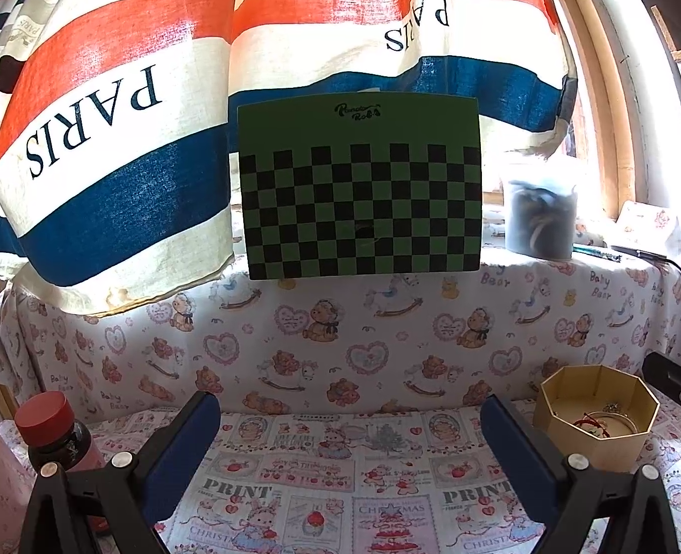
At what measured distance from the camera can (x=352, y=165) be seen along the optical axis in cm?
20.0

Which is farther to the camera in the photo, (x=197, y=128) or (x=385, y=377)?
(x=385, y=377)

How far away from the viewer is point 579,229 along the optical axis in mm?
327

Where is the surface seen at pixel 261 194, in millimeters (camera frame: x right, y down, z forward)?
(-56, -59, 207)

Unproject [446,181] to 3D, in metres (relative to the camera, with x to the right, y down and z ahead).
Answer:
(0.073, -0.068, 0.200)

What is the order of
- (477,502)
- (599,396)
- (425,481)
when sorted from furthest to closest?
1. (599,396)
2. (425,481)
3. (477,502)

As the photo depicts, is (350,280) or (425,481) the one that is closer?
(425,481)

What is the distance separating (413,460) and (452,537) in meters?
0.078

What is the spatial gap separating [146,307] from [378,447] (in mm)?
247

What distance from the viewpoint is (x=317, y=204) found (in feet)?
0.681

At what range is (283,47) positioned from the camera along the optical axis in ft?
0.824

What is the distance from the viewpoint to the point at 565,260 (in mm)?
245

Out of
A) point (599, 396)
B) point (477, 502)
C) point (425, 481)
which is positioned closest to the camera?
point (477, 502)

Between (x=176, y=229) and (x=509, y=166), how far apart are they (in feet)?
0.974

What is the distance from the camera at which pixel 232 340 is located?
0.259 metres

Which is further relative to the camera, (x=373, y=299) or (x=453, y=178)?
(x=373, y=299)

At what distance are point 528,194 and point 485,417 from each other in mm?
237

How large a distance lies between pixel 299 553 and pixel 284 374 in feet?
0.520

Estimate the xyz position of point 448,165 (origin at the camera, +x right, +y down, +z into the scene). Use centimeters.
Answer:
(7.4, -7.9, 19.7)

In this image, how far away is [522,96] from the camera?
0.226 metres

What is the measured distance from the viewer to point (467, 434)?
22.5 cm

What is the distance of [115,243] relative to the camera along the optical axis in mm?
183

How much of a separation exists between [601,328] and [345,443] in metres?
0.294
